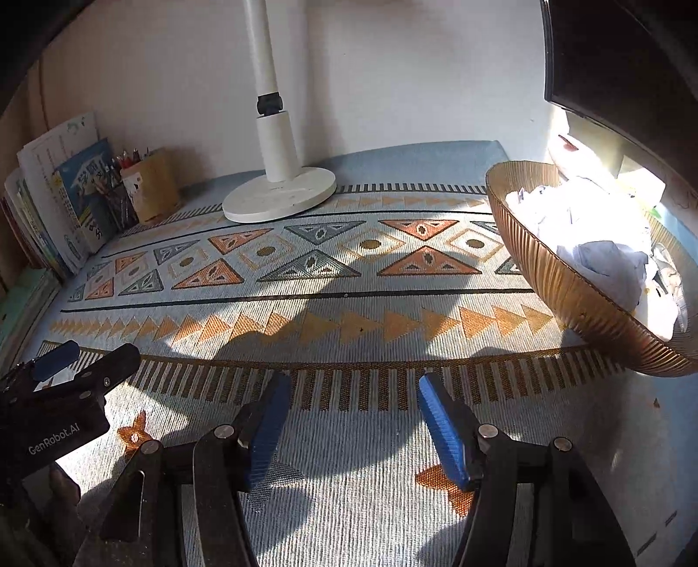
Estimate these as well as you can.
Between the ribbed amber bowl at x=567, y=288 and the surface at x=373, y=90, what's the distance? 0.374 meters
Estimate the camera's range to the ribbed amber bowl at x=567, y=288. 0.103 meters
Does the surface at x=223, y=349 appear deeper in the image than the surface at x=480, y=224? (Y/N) N
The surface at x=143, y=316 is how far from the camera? 0.200 meters
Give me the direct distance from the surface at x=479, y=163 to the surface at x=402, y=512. 0.429 meters
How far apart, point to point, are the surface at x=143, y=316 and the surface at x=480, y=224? 0.353 meters
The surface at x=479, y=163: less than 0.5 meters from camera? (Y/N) Y
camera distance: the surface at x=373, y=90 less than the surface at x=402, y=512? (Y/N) N
